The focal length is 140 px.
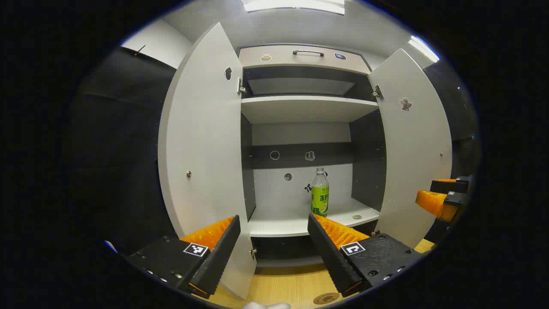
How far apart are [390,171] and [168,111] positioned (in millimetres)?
532

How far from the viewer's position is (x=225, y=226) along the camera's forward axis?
124 mm

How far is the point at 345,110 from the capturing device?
432 millimetres

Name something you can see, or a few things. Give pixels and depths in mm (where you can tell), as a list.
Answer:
- bottle (320, 192): 409 mm
- coaster (326, 298)
- cabinet (300, 56): 337 mm
- table (283, 285)

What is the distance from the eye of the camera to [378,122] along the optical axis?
0.382m

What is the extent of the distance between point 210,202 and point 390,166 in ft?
1.579

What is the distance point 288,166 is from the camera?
607 millimetres

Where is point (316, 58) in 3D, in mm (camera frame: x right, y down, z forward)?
(133, -376, 337)

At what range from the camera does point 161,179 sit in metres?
0.093

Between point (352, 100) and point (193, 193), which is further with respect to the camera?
point (352, 100)

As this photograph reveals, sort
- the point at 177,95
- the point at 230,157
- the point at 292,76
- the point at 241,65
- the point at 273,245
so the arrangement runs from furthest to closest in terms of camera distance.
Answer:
the point at 273,245 → the point at 292,76 → the point at 241,65 → the point at 230,157 → the point at 177,95

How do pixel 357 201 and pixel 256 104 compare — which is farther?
pixel 357 201

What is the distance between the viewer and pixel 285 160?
0.605m

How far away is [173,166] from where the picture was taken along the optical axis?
0.105 m

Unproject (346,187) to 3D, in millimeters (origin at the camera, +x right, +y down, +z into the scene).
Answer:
(345, 173, 618)

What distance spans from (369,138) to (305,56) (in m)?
0.418

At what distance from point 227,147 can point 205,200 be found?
5.13 inches

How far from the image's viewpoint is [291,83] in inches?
19.09
